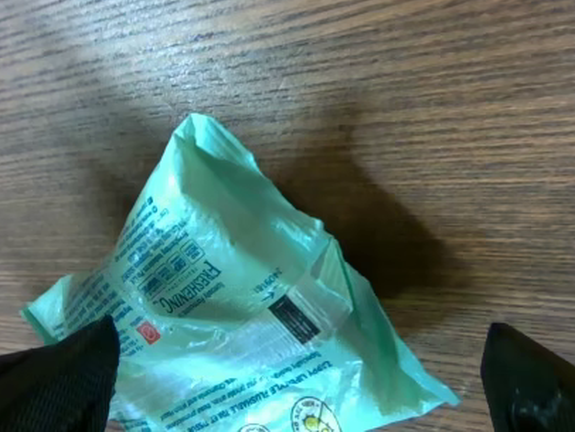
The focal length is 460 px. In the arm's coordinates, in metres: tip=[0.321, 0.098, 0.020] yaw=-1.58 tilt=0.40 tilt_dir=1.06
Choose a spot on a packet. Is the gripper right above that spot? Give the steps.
Packet: at (265, 351)
Spot straight below the gripper: (299, 343)
Offset right in the image ≈ -0.008 m
Offset up in the image ≈ -0.005 m
Image right, in the arm's axes = (cos(yaw), sin(yaw)) = (cos(-1.58), sin(-1.58)) = (-0.009, -1.000)
Image up, in the arm's axes = (-sin(yaw), cos(yaw)) = (1.000, -0.009)
Move = offset right × image right + offset up × image up = -0.008 × (-0.009, -1.000) + (-0.005) × (1.000, -0.009) = (-0.005, 0.008) m
Goal = tip + move = (0.321, 0.098) + (-0.005, 0.008) = (0.316, 0.106) m
Distance to move = √((-0.005)² + 0.008²) = 0.009 m
Lined up (within 0.02 m)? 0.009 < 0.02, so yes
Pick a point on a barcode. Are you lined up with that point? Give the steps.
Barcode: at (283, 309)
Spot straight below the gripper: (299, 343)
Offset right in the image ≈ -0.003 m
Offset up in the image ≈ 0.007 m
Image right, in the arm's axes = (cos(yaw), sin(yaw)) = (cos(-1.58), sin(-1.58)) = (-0.009, -1.000)
Image up, in the arm's axes = (-sin(yaw), cos(yaw)) = (1.000, -0.009)
Move = offset right × image right + offset up × image up = -0.003 × (-0.009, -1.000) + 0.007 × (1.000, -0.009) = (0.007, 0.003) m
Goal = tip + move = (0.321, 0.098) + (0.007, 0.003) = (0.328, 0.101) m
Distance to move = √(0.007² + 0.003²) = 0.008 m
Lined up (within 0.02 m)? 0.008 < 0.02, so yes
